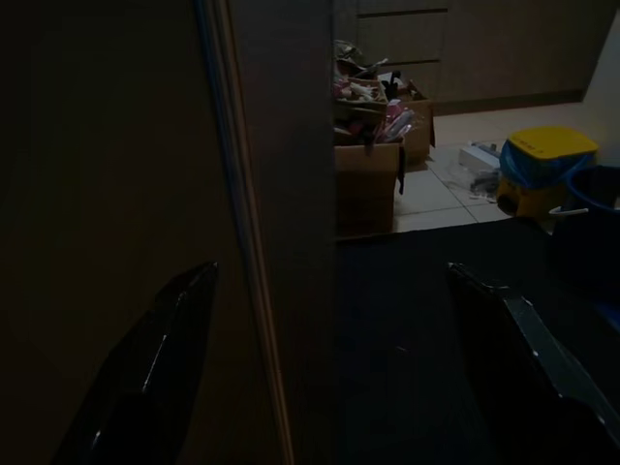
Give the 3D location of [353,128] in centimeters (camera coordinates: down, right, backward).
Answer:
(-32.8, 13.3, -121.0)

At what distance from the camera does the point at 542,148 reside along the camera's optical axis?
1219 mm

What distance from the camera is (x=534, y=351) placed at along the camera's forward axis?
7.1 cm

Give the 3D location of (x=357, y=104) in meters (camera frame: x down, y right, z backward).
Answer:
(-0.398, 0.146, -1.191)

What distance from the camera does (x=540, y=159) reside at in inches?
46.74

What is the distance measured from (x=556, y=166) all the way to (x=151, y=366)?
1391mm

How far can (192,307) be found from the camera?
0.090 m

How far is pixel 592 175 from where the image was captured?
3.603 feet

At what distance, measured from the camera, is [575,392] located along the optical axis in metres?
0.064

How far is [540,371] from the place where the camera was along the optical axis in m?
0.069

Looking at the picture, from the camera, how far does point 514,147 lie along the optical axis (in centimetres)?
127.4

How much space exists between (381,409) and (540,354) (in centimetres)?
90.7

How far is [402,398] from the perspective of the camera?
900mm

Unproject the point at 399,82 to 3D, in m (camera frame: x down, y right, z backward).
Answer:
(-0.591, 0.348, -1.517)
